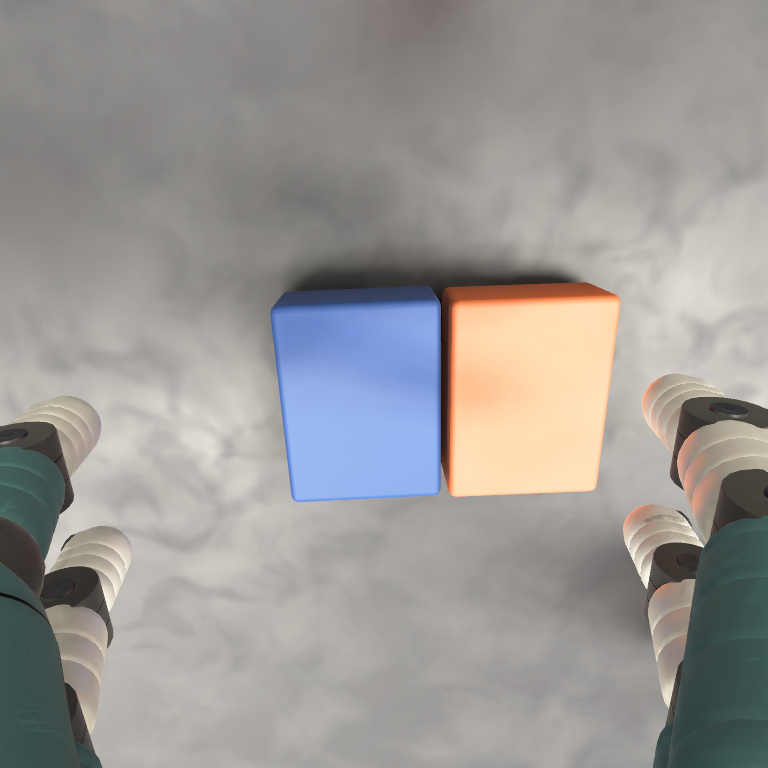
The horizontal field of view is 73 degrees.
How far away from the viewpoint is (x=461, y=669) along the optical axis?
282mm

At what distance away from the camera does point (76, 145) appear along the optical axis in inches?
7.36

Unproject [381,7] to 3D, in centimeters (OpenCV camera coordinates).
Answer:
(-0.1, -12.6, 17.5)

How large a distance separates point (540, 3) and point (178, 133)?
0.132 metres

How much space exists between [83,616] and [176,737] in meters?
0.246

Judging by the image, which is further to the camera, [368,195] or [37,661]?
[368,195]

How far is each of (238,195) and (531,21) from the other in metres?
0.118

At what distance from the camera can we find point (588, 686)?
0.949 feet

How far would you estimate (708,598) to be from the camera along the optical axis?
6.1 centimetres

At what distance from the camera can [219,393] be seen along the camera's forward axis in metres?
0.222

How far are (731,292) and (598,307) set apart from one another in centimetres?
7.4

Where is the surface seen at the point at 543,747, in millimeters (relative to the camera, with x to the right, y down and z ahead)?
(93, 213, 306)

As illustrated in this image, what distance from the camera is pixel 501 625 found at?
272 mm

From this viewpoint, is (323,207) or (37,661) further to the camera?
(323,207)

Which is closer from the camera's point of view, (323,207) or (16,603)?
(16,603)

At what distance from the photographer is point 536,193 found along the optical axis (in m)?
0.197

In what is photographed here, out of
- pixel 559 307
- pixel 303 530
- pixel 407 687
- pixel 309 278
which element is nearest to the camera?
pixel 559 307

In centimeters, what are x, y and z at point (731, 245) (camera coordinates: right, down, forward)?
(13.7, -5.5, 20.6)

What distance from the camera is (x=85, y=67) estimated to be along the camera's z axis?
17.8cm

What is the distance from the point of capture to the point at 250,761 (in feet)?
0.994

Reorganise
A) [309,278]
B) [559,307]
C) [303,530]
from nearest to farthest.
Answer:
[559,307], [309,278], [303,530]

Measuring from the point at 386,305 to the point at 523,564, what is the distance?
15.6cm

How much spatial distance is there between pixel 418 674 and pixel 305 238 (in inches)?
9.19
